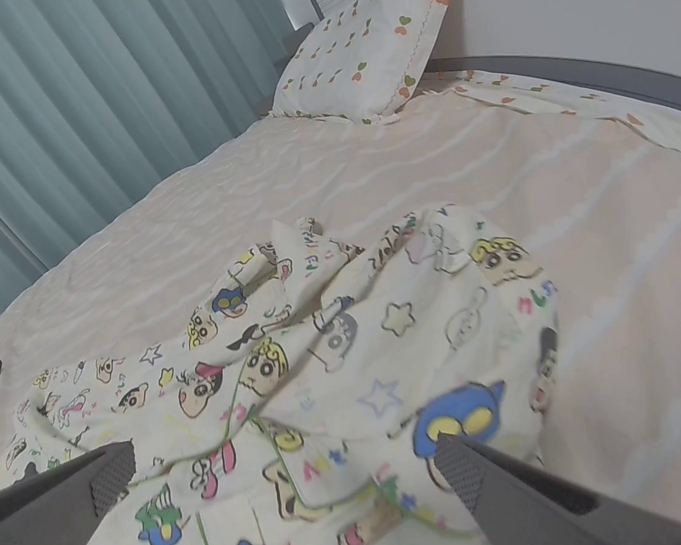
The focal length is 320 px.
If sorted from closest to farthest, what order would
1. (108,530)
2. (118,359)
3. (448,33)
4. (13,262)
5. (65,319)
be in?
(108,530)
(118,359)
(65,319)
(448,33)
(13,262)

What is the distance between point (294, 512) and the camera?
15.0cm

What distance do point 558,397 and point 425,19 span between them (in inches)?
26.19

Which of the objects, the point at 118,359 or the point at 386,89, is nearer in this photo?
the point at 118,359

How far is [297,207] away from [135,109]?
1.261 m

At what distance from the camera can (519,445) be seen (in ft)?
0.461

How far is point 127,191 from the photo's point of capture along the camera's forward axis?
1270 millimetres

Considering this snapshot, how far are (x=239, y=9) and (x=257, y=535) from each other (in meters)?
1.733

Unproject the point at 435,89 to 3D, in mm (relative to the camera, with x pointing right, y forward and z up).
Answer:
(209, 619, 377)

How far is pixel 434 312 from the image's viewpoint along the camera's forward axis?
20.8 centimetres

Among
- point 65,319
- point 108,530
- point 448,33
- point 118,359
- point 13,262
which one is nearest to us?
point 108,530

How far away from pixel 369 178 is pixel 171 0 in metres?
1.415

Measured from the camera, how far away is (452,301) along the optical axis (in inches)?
8.05

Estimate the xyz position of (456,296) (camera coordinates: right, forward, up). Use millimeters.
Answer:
(75, 204, -15)

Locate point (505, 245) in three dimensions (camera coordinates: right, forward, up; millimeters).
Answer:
(106, 198, 18)

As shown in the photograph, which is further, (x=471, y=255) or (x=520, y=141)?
(x=520, y=141)

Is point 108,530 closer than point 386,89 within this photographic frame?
Yes

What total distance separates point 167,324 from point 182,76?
1.346 metres

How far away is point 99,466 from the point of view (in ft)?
0.187

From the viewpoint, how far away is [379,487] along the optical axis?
0.142 metres

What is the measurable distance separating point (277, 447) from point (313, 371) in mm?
55

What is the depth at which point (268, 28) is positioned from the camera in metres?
1.264

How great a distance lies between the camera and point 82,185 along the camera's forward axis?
114.7 centimetres
